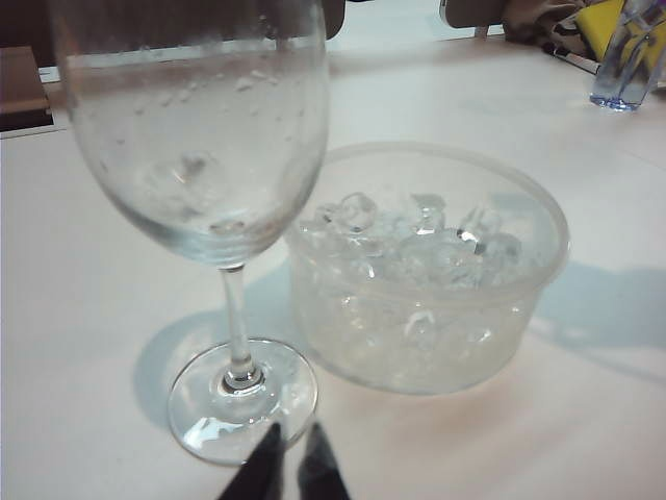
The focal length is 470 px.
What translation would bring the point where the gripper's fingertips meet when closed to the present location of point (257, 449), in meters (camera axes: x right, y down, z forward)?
(-0.028, 0.050, 0.115)

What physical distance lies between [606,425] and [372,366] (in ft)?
0.40

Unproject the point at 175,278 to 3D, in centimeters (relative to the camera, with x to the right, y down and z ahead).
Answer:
(-10.9, 1.8, 31.0)

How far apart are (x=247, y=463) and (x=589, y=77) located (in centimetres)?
73.6

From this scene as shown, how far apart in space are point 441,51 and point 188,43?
2.426ft

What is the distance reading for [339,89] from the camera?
618 millimetres

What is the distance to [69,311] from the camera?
28.2cm

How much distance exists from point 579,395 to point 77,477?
246mm

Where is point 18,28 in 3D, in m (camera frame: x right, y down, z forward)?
(-0.364, -0.250, 0.528)

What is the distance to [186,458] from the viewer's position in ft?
0.70

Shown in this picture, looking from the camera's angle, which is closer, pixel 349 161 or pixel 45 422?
pixel 45 422

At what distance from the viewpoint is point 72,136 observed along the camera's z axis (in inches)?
18.48

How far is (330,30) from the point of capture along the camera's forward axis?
2.345ft

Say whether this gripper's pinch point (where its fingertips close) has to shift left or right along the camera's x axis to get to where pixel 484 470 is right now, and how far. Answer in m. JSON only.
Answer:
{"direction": "right", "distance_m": 0.074}

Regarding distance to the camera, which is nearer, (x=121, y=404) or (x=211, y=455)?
(x=211, y=455)

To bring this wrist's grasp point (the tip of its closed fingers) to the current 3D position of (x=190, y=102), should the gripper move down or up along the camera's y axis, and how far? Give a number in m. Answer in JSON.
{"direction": "up", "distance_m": 0.079}

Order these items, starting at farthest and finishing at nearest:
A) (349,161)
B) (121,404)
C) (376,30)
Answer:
1. (376,30)
2. (349,161)
3. (121,404)

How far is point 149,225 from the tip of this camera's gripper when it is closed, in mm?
90

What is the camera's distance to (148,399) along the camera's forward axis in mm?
238

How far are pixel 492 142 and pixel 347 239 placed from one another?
31.0cm

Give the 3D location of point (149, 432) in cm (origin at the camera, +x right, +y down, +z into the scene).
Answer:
(-9.1, 8.5, 22.3)

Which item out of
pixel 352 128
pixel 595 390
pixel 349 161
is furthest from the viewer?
pixel 352 128

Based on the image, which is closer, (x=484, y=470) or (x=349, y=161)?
(x=484, y=470)

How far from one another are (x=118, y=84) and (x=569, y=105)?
61.3 cm

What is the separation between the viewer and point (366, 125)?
527 millimetres

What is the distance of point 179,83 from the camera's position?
0.426 ft

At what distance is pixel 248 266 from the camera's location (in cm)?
32.4
